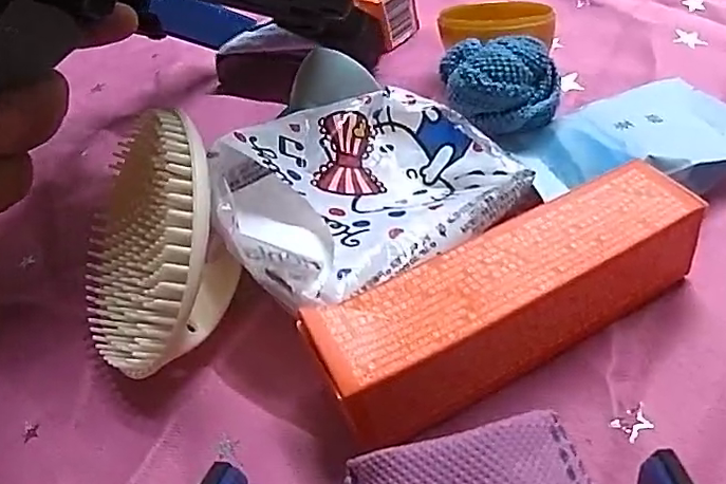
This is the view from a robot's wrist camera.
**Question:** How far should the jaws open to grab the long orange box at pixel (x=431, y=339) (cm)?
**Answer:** around 3.0cm

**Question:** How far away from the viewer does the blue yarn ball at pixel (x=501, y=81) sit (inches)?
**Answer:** around 7.1in

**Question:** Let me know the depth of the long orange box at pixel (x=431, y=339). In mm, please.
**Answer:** around 120mm

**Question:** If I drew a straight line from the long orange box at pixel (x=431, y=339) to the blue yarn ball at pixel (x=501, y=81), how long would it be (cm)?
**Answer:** around 9.5cm

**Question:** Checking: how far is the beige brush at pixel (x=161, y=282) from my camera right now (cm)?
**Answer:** around 13.7cm

